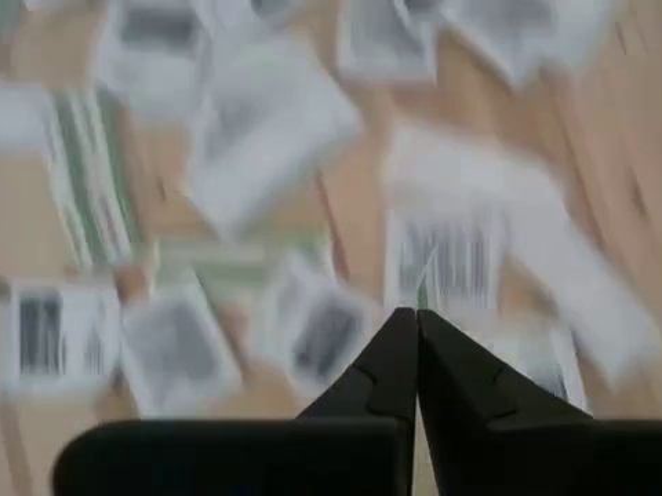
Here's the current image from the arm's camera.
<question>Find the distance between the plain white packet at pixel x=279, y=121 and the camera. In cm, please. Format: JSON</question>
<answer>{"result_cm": 21.6}</answer>
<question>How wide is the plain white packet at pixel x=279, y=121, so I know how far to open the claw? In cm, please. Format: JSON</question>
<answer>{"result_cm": 8.8}</answer>
